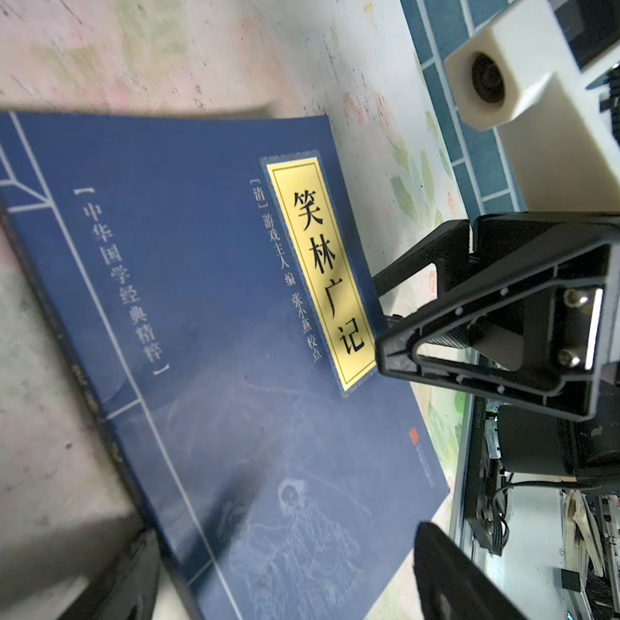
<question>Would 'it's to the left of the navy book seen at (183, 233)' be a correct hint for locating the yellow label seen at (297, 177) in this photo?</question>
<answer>no</answer>
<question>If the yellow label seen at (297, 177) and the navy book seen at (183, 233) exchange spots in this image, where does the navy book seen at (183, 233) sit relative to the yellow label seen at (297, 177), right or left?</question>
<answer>right</answer>
